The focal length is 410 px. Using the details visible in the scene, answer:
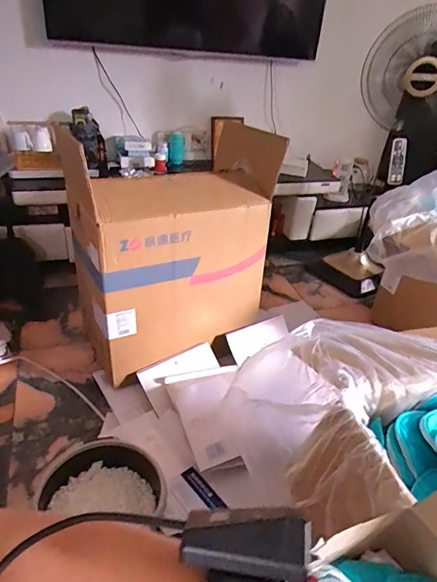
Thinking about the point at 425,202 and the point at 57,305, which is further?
the point at 57,305

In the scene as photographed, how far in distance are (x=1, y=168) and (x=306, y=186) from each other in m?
1.294

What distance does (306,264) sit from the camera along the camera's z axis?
79.14 inches

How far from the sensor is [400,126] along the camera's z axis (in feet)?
5.438

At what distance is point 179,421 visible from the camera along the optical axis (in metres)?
1.128

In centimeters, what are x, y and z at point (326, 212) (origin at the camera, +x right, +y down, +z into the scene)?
(55.0, -39.9, 211.4)

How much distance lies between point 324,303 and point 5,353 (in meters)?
1.259

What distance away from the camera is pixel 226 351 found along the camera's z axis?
4.615 ft

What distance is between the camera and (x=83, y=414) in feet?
4.053

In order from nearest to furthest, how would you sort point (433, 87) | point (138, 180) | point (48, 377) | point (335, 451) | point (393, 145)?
point (335, 451) → point (138, 180) → point (48, 377) → point (433, 87) → point (393, 145)

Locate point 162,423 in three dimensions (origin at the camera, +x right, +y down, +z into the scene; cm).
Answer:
(-15.4, 36.6, 114.3)

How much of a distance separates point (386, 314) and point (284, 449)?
111.3 cm

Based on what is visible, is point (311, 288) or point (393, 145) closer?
point (393, 145)

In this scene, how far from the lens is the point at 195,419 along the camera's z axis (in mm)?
1096

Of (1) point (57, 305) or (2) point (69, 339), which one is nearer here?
(2) point (69, 339)

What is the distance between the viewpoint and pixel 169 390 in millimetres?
1238

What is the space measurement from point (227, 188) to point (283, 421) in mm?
761

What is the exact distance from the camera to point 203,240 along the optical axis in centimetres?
118.6

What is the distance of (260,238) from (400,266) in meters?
0.454

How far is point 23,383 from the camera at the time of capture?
1282 millimetres

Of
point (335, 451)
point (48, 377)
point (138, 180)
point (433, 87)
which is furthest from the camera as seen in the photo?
point (433, 87)

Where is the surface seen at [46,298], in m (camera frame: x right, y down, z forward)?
(-0.724, 0.032, 1.747)

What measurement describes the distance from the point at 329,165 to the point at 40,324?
163.9 cm
